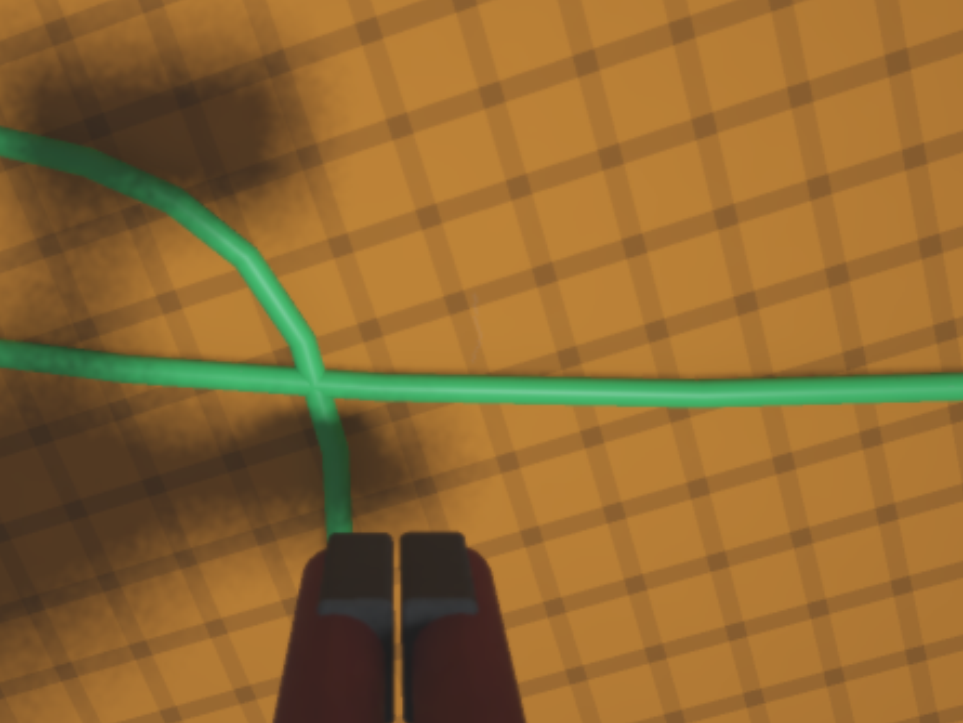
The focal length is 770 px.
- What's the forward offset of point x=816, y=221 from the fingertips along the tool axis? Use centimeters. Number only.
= 5.6
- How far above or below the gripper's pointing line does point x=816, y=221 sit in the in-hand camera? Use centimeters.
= up: 4.3
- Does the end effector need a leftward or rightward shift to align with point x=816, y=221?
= right
